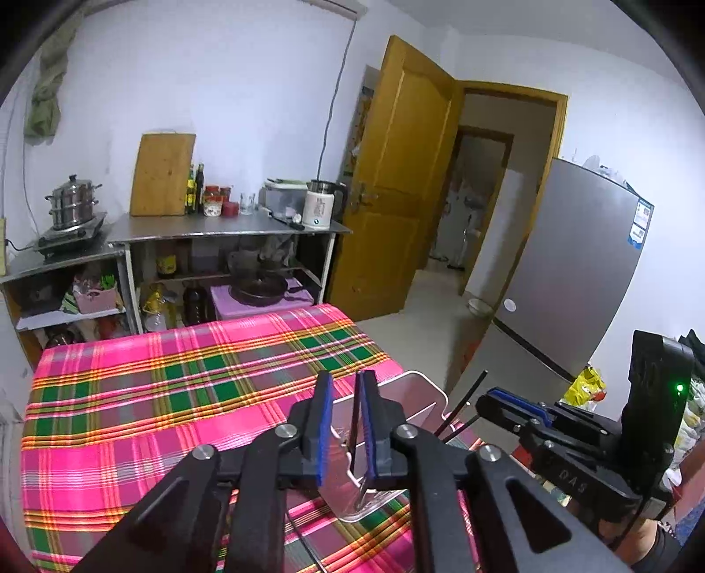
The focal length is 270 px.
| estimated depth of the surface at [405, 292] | 89 in |
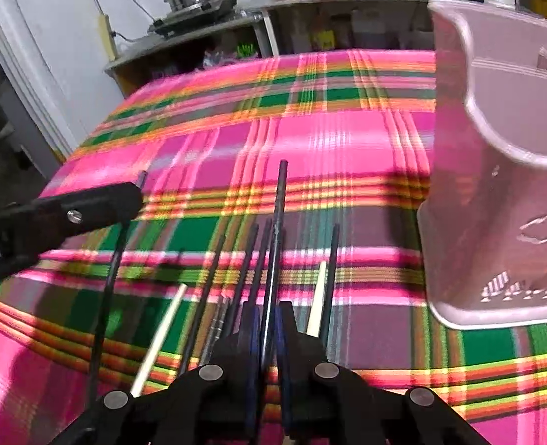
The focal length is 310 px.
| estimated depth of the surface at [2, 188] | 89 in |
